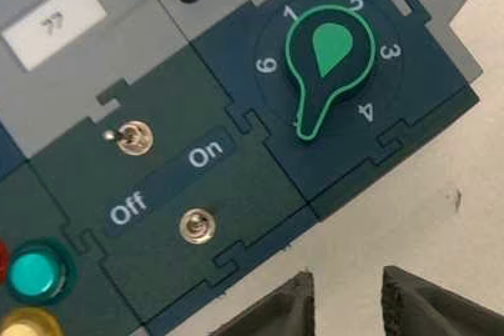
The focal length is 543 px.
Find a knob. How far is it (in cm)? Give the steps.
Position in the image: (331, 63)
Edge pixels: (291, 72), (369, 72)
Size in pixels = 369 - 291 = 78 px
Real size ≈ 3.6 cm
Distance from the camera = focal length · real size / size in pixels = 543 · 3.6 / 78 = 25.1 cm
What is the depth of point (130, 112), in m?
0.266
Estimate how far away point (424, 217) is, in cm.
35.0
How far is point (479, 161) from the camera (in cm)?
35.3
